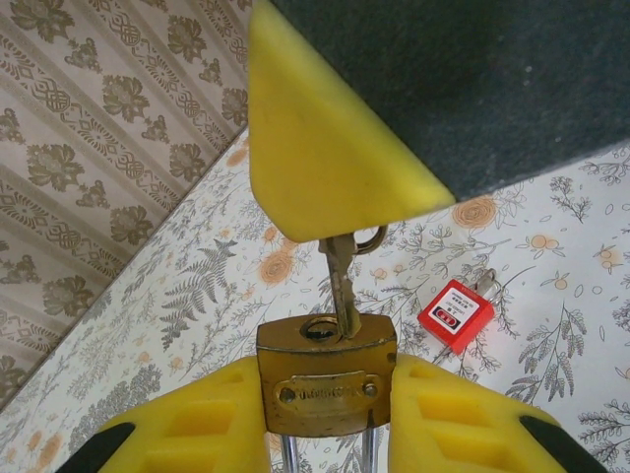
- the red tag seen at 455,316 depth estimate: 295mm
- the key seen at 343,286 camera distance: 80mm
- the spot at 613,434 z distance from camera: 230mm
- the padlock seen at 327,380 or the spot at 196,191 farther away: the spot at 196,191
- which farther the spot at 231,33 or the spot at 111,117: the spot at 231,33
